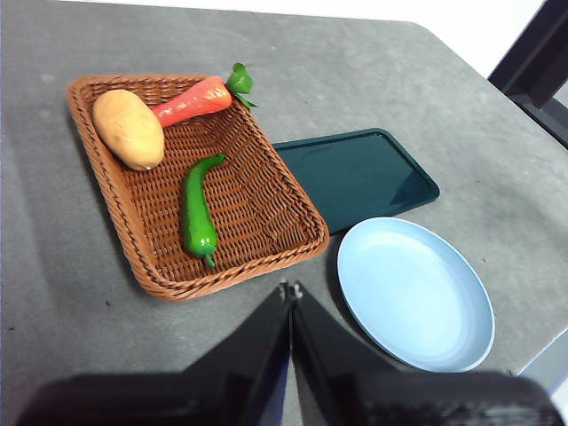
**is the dark-green pepper right of the gripper?
a. Yes b. No**
b

**When the dark-green pepper is moved to the red-orange carrot, is the motion up or down in the image?
a. up b. down**
a

**Select the object closer to the gripper's fingertips: the potato or the brown wicker basket at x=136, y=240.
a. the brown wicker basket b. the potato**
a

**Based on the image, should the gripper go left or right to retreat from the red-orange carrot?
a. right b. left**
a

